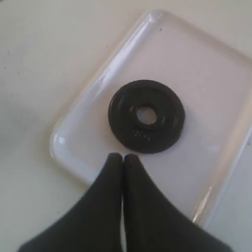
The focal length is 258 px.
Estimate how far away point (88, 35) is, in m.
0.366
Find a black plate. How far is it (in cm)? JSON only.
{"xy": [147, 116], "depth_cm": 31.8}
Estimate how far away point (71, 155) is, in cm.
29.3
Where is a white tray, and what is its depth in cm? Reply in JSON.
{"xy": [218, 89], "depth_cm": 34.2}
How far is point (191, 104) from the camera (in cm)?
33.1
